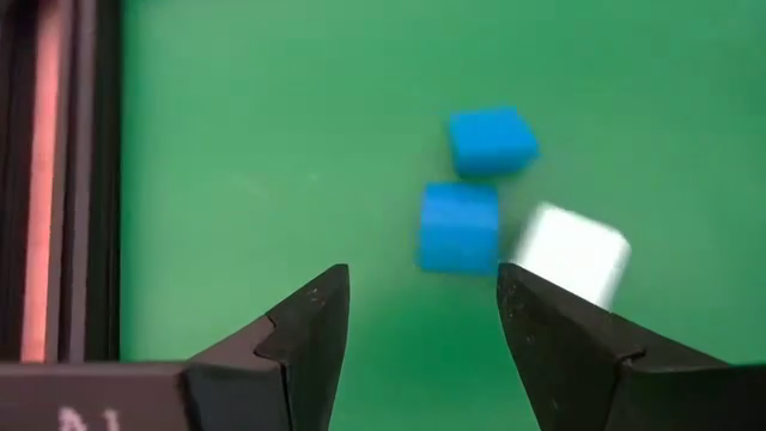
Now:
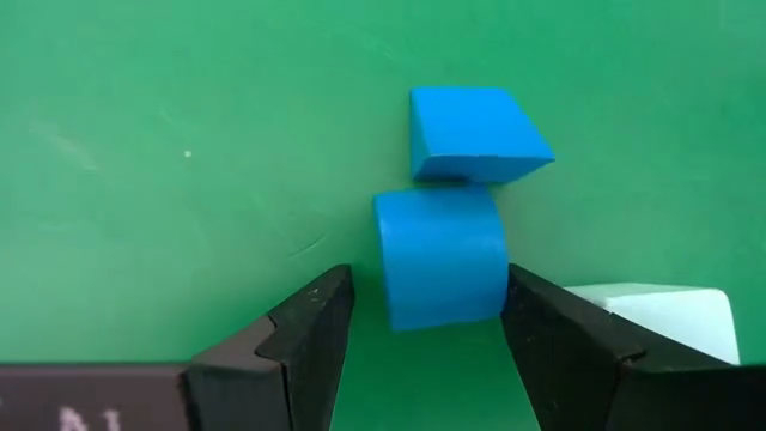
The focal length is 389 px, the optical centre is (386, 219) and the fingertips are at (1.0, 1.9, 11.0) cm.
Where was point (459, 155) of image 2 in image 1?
[473, 153]
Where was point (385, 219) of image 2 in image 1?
[426, 203]
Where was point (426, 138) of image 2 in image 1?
[458, 147]
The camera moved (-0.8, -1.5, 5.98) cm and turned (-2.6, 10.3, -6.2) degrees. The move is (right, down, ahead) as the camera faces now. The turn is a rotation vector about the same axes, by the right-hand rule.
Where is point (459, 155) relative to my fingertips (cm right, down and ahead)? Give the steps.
In image 1: (473, 153)
Lens distortion: small
Without the rotation = (473, 153) rotated by (2.6, -10.3, 6.2) degrees = (410, 142)
Disparity in x = 410 - 459 = -49 px
Pixels from centre = 410 - 386 = 24 px
Depth = (focal length * move right - pixels from centre * move ahead) / disparity = (389 * (-0.8) - 24 * 5.98) / (-49) = (-311.2 - 143.52) / (-49) = -454.72 / (-49) = 9.3 cm
Right of the camera = (x - centre x) * depth / focal length = (459 - 386) * 9.3 / 389 = 1.7 cm
Down from the camera = (y - centre y) * depth / focal length = (155 - 219) * 9.3 / 389 = -1.5 cm
Offset = (right, down, depth) - fingertips = (1.7, -1.5, 9.3) - (1.0, 1.9, 11.0) = (0.7, -3.4, -1.7) cm
Would closing now pinch that exact spot? no
